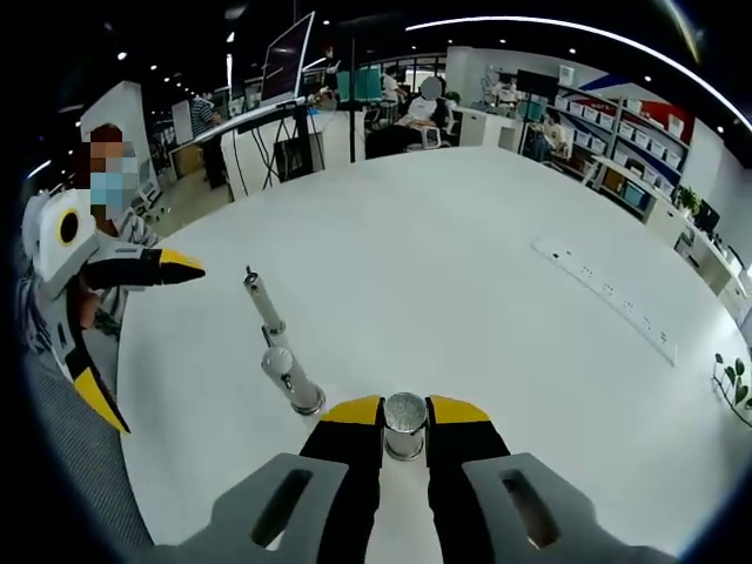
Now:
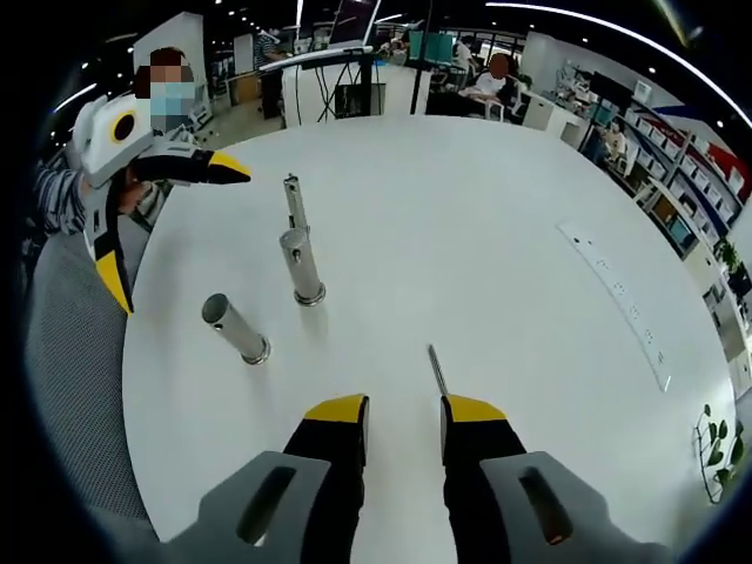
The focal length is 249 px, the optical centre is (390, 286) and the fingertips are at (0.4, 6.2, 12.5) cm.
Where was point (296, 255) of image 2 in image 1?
[287, 381]
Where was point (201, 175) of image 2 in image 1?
[154, 277]
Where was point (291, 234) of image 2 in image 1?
[273, 356]
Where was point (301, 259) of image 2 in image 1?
[293, 384]
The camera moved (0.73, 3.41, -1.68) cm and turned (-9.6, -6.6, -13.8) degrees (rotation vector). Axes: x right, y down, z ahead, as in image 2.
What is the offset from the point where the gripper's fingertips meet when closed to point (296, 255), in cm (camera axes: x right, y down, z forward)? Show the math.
Same point in image 1: (287, 381)
Lens distortion: too large to triangulate
Depth by eye ≈ 14.7 cm
Right of the camera ≈ -5.9 cm
Down from the camera ≈ -2.0 cm
Offset = (right, down, depth) − fingertips = (-5.9, -2.0, 14.7) − (0.4, 6.2, 12.5) = (-6.3, -8.2, 2.2) cm
Between the fingers? no
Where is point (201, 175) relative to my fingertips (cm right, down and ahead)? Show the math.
Same point in image 1: (154, 277)
Lens distortion: too large to triangulate
Depth by eye ≈ 16.5 cm
Right of the camera ≈ -17.7 cm
Down from the camera ≈ -10.4 cm
Offset = (right, down, depth) − fingertips = (-17.7, -10.4, 16.5) − (0.4, 6.2, 12.5) = (-18.1, -16.6, 4.0) cm
Between the fingers? no
